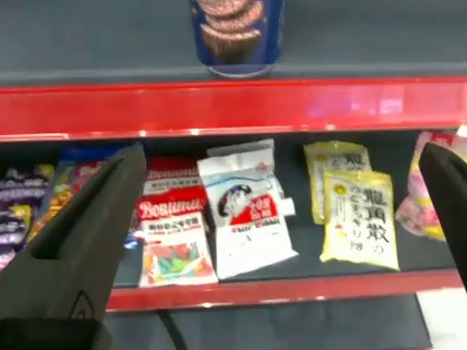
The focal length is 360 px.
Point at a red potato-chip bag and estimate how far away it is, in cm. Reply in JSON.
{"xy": [178, 264], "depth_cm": 60.0}
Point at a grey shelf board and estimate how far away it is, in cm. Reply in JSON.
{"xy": [32, 27], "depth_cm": 30.6}
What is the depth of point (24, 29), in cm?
30.3
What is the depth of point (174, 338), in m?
0.913
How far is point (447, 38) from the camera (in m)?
0.302
